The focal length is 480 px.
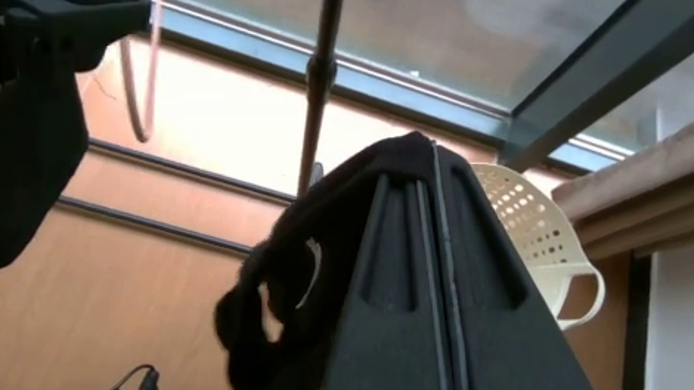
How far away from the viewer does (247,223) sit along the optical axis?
1.283 meters

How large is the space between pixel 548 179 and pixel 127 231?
1200mm

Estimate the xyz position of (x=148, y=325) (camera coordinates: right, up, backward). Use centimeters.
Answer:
(-46.9, -31.2, -118.4)

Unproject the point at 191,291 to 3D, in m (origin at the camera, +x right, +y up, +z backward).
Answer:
(-0.380, -0.239, -1.219)

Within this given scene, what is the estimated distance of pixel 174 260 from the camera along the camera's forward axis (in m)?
1.236

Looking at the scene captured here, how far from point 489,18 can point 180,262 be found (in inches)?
38.00

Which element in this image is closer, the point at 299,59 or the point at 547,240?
the point at 547,240

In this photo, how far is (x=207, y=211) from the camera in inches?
50.37

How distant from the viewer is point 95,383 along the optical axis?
1.132 metres

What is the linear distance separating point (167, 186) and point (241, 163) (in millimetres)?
197

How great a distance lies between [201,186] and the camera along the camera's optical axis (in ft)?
4.253

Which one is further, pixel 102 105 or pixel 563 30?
pixel 102 105

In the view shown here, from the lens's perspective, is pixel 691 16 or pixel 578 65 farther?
pixel 578 65

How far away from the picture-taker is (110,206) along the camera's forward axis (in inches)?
49.63

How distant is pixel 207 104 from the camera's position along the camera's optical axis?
1368mm

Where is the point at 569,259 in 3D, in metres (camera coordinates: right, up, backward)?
(0.505, -0.146, -1.036)

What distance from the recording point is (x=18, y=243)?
1.922ft

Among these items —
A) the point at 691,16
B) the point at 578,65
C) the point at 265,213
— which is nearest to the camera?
the point at 691,16

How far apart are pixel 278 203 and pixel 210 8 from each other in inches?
23.74

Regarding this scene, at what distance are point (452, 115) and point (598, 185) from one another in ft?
1.513

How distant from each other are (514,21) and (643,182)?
1.518ft

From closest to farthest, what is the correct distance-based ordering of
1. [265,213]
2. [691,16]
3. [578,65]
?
[691,16], [578,65], [265,213]

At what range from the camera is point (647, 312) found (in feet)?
4.099
